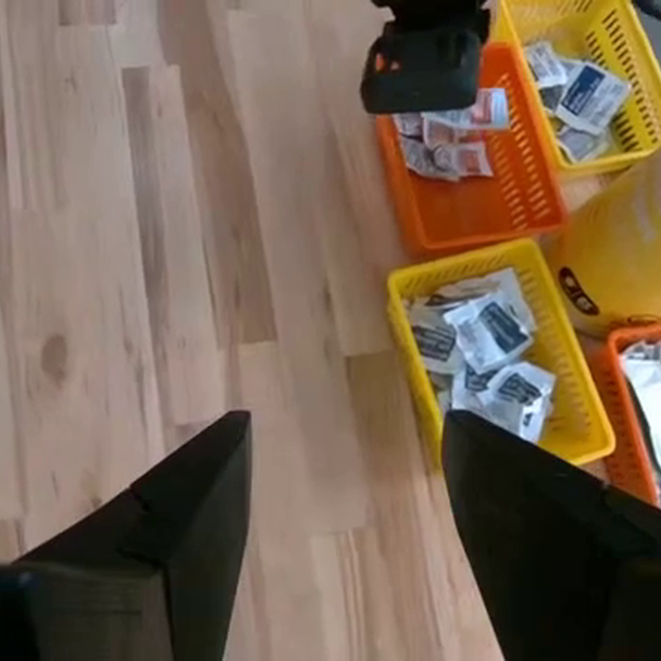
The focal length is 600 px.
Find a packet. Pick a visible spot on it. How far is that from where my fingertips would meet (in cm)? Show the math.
Where the fingertips would meet: at (355, 429), depth ≈ 10.9 cm
Packet: at (595, 94), depth ≈ 48.6 cm
Ahead = object depth − fingertip depth = 48.6 − 10.9 = 37.7 cm
Right of the fingertips ≈ 23.5 cm
Down from the fingertips ≈ -21.2 cm
Straight-line distance = √(ahead² + right² + down²) = √(37.7² + 23.5² + (-21.2)²) = 49.2 cm
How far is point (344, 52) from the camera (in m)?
0.491
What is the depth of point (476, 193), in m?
0.472
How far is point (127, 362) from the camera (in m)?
0.409
